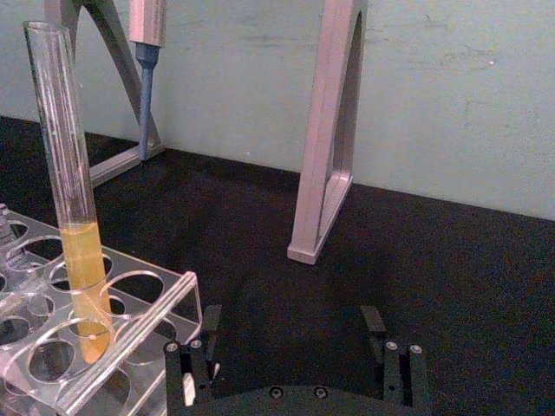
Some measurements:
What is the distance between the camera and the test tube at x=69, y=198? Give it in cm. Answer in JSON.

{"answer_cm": 16.1}

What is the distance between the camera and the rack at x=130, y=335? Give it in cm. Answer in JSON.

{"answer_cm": 14.4}

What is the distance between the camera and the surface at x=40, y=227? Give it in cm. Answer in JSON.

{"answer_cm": 21.3}

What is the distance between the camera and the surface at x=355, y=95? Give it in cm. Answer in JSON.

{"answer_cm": 33.8}

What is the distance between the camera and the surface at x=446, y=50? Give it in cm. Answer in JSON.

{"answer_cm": 33.8}

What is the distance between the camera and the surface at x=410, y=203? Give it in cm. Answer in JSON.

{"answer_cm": 39.3}

